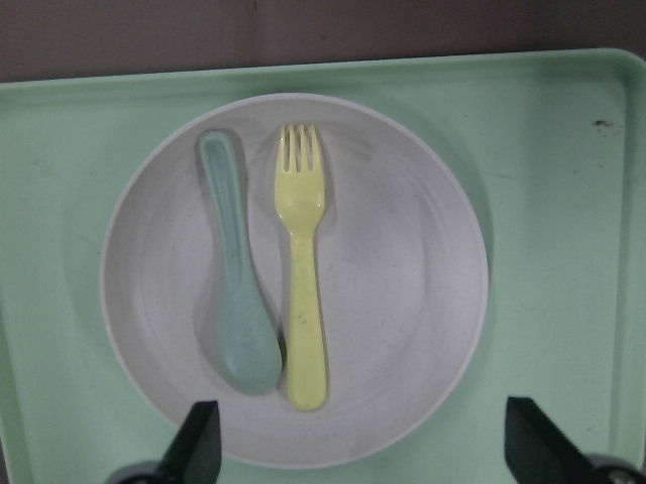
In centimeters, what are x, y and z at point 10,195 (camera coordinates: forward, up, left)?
(25.3, 2.4, 17.4)

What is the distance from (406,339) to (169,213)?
0.151m

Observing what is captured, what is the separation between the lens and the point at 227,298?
258mm

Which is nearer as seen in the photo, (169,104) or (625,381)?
(169,104)

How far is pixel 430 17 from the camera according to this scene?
24.4cm

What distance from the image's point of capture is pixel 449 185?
0.772 feet

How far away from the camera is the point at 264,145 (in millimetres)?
247

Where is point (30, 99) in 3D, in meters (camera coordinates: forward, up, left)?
(0.244, 0.074, 0.157)

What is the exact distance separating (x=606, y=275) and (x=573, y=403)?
0.262ft

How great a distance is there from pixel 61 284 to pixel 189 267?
0.244 feet

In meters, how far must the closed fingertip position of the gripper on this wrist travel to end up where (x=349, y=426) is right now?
0.127

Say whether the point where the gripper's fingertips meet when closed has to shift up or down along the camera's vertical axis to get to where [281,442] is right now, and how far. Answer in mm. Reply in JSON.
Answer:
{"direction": "down", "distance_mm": 59}

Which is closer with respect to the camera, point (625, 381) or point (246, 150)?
point (246, 150)

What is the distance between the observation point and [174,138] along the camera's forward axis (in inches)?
8.80

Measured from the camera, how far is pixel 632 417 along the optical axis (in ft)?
0.918

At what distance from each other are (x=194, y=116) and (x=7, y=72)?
3.94 inches

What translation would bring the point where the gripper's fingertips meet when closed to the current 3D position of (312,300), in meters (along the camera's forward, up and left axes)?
(0.099, 0.026, 0.020)

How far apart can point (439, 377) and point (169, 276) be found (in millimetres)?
162

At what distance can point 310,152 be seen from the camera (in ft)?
0.798

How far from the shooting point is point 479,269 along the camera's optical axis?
244 mm

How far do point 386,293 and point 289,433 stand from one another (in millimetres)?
100

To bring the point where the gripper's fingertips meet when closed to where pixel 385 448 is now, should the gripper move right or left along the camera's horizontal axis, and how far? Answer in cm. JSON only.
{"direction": "right", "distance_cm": 2.1}

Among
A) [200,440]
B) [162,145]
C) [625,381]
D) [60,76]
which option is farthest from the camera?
[625,381]

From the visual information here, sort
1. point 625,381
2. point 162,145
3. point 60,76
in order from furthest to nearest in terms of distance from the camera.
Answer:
point 625,381 > point 60,76 > point 162,145

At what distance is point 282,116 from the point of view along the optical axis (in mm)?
235

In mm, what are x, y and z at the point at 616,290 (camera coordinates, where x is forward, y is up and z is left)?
(269, -30, -166)
